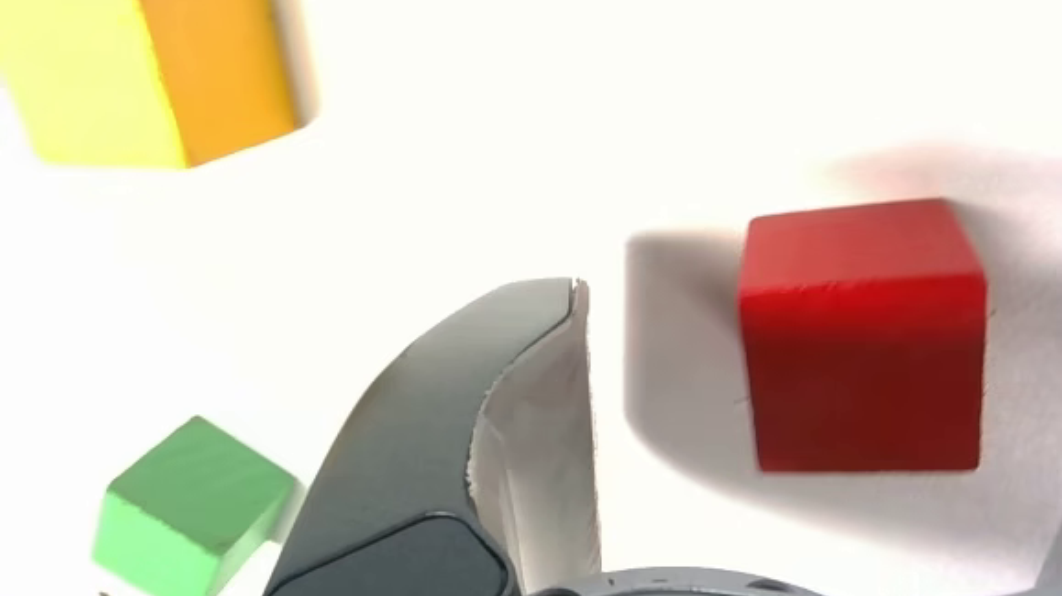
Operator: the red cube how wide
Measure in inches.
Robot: 1.5 inches
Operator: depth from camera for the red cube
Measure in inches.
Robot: 4.8 inches
